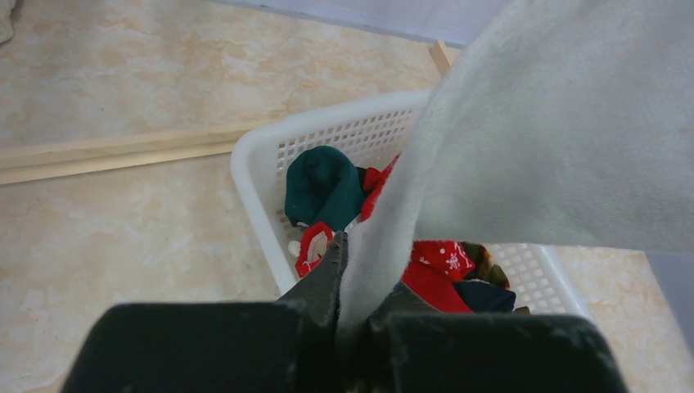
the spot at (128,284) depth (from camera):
319 millimeters
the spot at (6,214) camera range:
308 millimeters
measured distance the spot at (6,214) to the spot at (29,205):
17 millimeters
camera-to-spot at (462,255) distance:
376 millimeters
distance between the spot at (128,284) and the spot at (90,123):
175 millimeters
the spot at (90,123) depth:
362 millimeters
